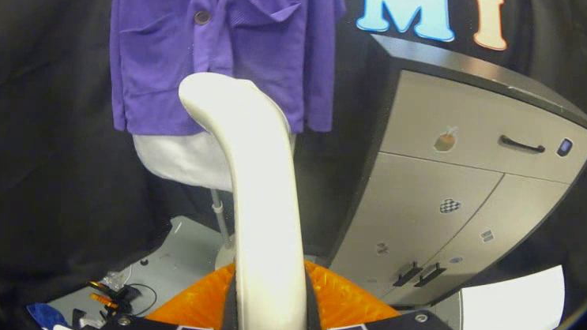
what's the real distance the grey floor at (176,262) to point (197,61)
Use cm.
128.9 centimeters
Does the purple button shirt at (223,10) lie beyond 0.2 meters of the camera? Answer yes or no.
Yes
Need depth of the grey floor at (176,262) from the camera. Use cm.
121.4 centimeters
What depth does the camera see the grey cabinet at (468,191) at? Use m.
0.402 meters
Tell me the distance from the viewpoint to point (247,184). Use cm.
12.5 centimeters
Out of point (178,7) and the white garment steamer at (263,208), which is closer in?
The white garment steamer at (263,208)
